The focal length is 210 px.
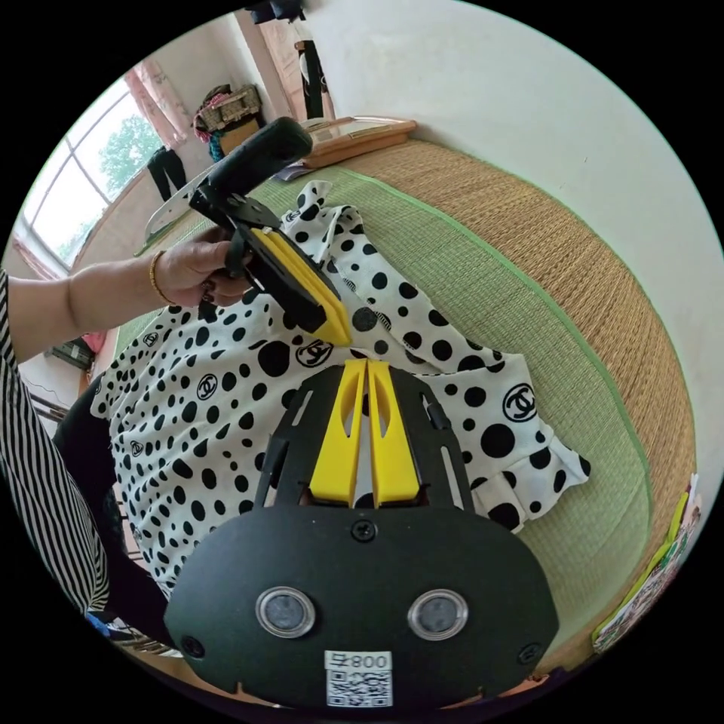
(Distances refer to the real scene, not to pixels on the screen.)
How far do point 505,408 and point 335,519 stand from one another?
0.598 ft

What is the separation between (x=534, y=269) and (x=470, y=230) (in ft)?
0.356

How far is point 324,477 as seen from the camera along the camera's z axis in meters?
0.062

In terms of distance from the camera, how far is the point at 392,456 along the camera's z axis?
70mm

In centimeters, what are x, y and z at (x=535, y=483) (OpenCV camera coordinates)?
(15.0, 9.9, 13.1)

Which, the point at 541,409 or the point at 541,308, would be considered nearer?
the point at 541,409

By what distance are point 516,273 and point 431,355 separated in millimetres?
174

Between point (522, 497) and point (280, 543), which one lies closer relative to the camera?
point (280, 543)

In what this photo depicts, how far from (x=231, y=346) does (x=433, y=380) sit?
0.250 metres

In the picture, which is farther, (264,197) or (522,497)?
(264,197)

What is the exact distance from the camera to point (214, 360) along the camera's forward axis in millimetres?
246

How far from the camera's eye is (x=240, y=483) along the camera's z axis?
192mm

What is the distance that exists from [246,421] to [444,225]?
0.370 m

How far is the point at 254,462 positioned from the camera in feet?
0.646

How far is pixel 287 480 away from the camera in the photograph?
6.0cm

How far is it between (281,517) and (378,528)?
26 mm

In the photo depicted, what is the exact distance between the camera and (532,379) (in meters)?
0.177

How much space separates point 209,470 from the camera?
201 millimetres

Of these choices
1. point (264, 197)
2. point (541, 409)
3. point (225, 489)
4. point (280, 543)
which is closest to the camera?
point (280, 543)

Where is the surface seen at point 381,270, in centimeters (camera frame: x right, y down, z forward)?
(2.2, -11.9, 23.7)

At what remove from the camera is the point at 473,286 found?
8.63 inches

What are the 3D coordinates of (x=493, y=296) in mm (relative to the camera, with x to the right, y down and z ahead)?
(152, -85, 211)

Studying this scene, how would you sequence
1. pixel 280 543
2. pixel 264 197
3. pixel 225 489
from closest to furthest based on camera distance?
pixel 280 543
pixel 225 489
pixel 264 197
